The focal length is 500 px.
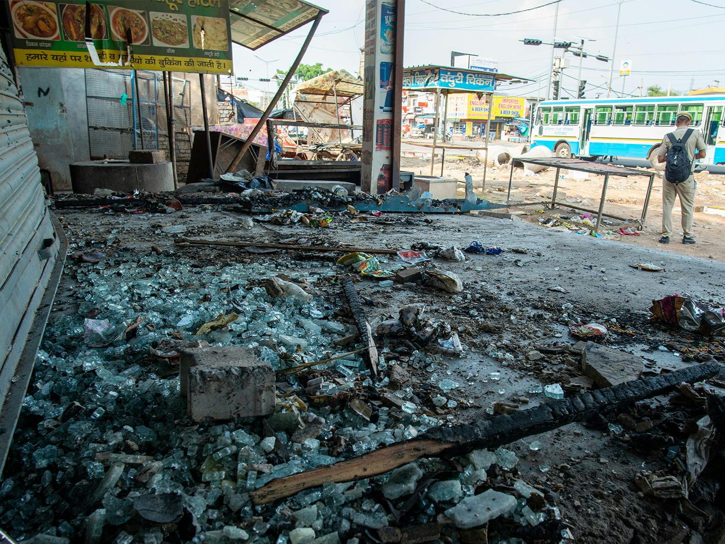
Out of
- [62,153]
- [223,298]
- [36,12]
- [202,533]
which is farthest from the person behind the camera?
[62,153]

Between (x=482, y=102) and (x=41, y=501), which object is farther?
(x=482, y=102)

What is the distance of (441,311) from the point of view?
121 inches

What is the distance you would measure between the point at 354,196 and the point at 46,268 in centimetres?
447

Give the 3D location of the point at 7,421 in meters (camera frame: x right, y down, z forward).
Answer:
(-1.18, 0.50, 1.78)

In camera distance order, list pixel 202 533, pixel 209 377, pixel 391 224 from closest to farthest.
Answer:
pixel 202 533, pixel 209 377, pixel 391 224

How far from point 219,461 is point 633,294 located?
305 cm

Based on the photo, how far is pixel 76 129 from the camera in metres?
10.2

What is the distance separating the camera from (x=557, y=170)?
33.4 feet

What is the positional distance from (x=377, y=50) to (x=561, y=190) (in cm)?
874

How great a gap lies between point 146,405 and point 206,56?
716cm

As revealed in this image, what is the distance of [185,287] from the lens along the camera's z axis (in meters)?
3.44

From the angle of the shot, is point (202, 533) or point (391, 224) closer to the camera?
point (202, 533)

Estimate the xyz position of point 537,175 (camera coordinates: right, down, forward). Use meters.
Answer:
(6.73, -3.70, 18.43)

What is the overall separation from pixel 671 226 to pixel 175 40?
28.0 ft

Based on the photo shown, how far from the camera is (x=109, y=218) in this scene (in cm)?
591

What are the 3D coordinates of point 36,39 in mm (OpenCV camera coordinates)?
(-4461, -3211, 7283)

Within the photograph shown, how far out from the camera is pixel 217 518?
145 centimetres

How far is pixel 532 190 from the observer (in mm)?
14351

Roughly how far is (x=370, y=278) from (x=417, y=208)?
348 cm

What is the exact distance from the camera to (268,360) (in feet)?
7.73

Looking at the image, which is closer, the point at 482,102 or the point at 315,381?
the point at 315,381

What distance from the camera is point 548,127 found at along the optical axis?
78.4 ft
